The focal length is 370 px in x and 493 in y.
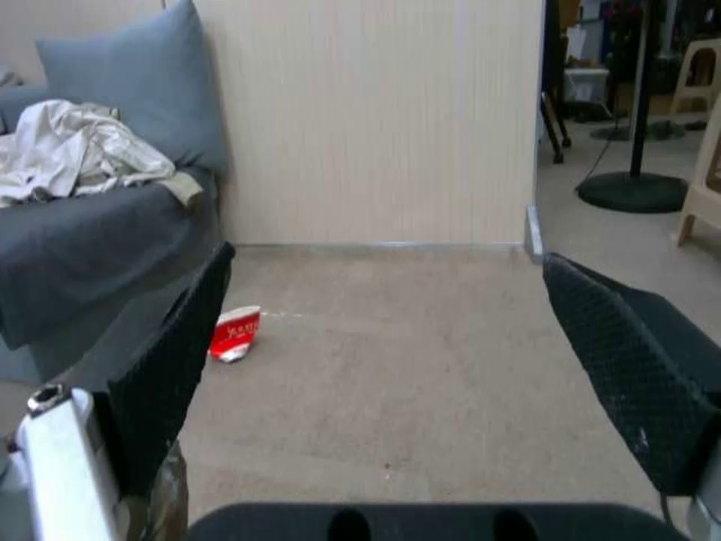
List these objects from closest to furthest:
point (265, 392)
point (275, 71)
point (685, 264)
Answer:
point (265, 392), point (685, 264), point (275, 71)

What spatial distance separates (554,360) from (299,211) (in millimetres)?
964

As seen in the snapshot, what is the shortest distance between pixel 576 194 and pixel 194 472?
168.0 centimetres

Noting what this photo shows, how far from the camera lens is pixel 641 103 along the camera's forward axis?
4.791ft

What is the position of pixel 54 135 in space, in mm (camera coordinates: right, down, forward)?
(-947, -305, 1116)

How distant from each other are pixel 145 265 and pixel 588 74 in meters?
3.558

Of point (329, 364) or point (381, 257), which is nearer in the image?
point (329, 364)

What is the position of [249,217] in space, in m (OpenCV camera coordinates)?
(-0.452, -0.153, 1.471)

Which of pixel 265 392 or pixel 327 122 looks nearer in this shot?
pixel 265 392

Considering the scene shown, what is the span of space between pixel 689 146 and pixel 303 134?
226.0 centimetres

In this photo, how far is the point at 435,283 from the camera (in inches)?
43.71

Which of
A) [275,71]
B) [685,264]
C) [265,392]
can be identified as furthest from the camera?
[275,71]

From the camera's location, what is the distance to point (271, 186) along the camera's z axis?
4.637 ft

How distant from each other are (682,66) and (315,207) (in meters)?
3.331

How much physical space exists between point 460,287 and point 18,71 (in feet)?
6.264

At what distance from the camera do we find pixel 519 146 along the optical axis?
1.178 meters

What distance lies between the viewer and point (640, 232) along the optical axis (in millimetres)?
1259

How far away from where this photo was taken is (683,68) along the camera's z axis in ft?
9.490

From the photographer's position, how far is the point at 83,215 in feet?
3.123

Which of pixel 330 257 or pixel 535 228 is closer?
pixel 535 228

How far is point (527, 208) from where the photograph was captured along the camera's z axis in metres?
1.226

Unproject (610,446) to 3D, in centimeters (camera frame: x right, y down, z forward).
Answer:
(40.6, 22.0, 59.5)

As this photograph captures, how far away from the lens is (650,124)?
101.93 inches
